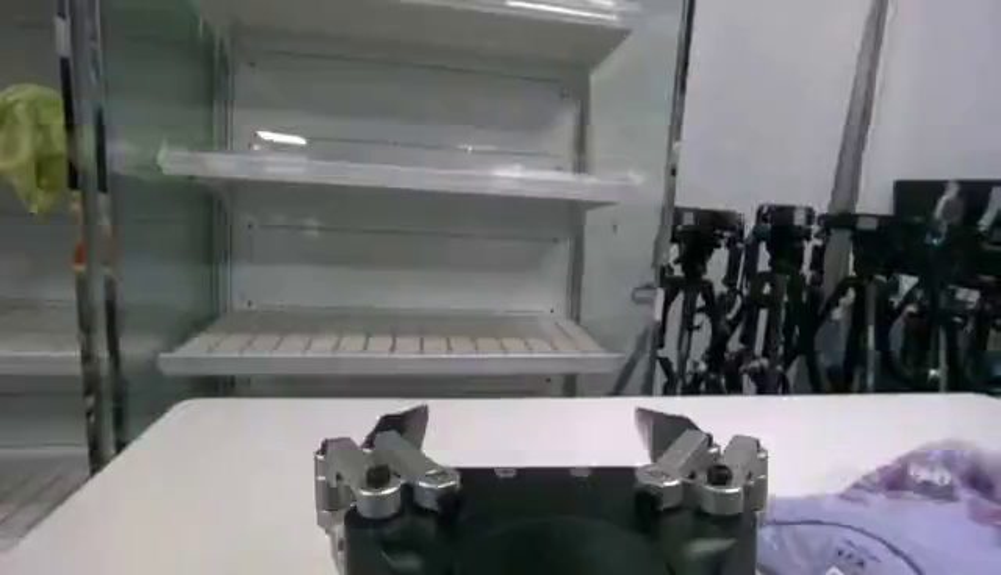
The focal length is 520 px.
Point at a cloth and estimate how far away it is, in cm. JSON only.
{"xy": [33, 124], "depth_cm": 83.1}
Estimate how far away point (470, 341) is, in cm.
116.7
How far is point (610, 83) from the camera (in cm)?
119.7
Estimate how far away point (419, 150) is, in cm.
133.7
